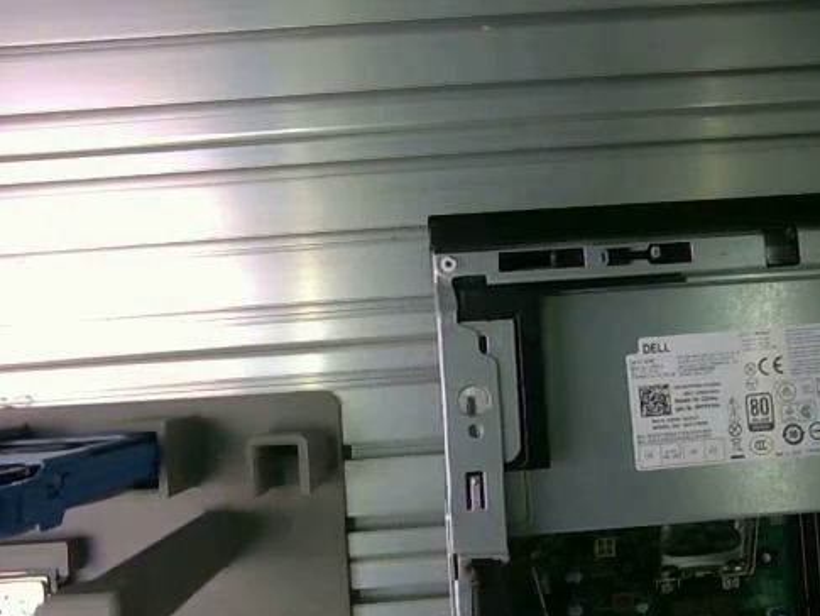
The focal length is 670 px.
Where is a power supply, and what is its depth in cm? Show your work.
Pixel: (714, 408)
Edge pixels: (695, 278), (714, 516)
Apparent size = √((714 - 695)² + (516 - 278)²) = 239 px
Real size ≈ 7.7 cm
Distance from the camera = focal length × real size / apparent size = 670 × 7.7 / 239 = 21.6 cm
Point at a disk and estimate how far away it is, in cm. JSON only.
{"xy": [19, 466], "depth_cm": 23.7}
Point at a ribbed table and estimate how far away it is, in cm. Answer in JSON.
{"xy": [173, 173], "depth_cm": 37.5}
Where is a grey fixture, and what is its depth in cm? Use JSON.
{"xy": [240, 579], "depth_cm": 36.0}
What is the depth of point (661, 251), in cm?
20.7
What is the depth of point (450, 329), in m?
0.201
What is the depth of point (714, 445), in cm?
21.5
